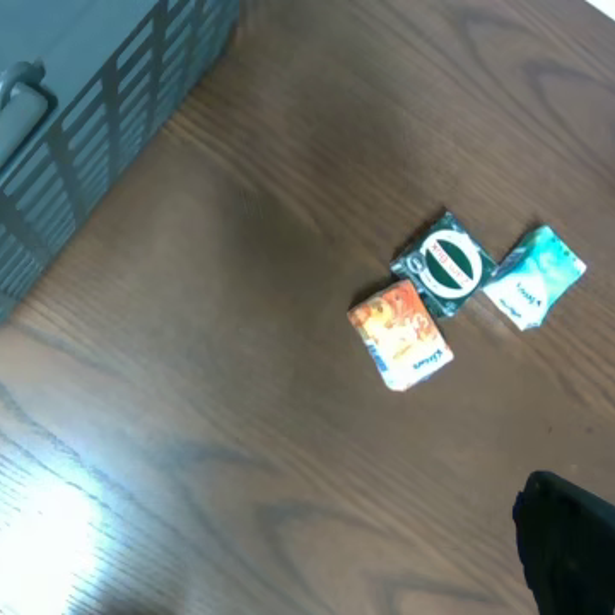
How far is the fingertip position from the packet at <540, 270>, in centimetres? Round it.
The packet at <540, 270> lies roughly 44 cm from the fingertips.
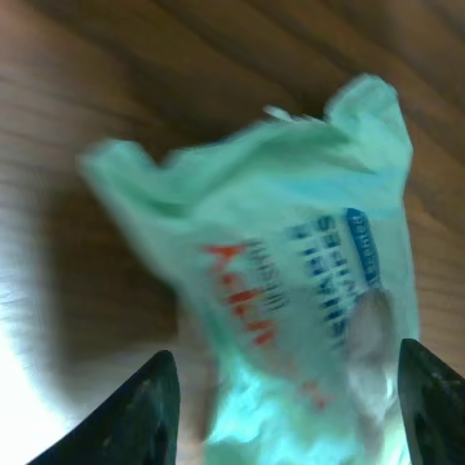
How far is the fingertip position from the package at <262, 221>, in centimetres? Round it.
The package at <262, 221> lies roughly 4 cm from the fingertips.
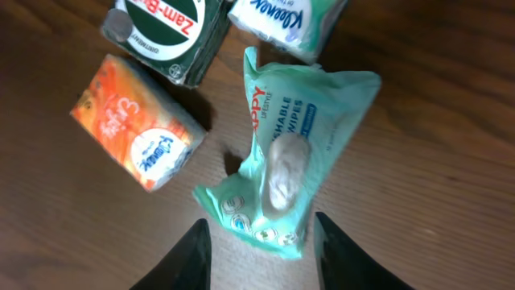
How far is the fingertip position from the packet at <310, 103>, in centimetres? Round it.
The packet at <310, 103> lies roughly 7 cm from the fingertips.
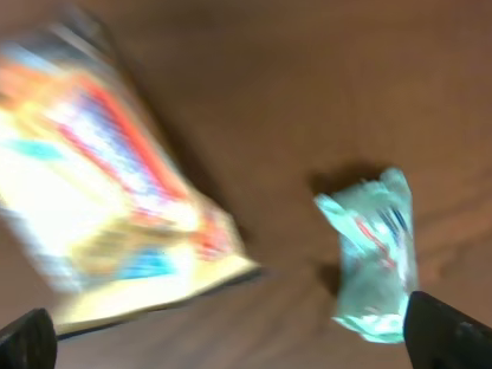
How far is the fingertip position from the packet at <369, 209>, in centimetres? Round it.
The packet at <369, 209> lies roughly 20 cm from the fingertips.
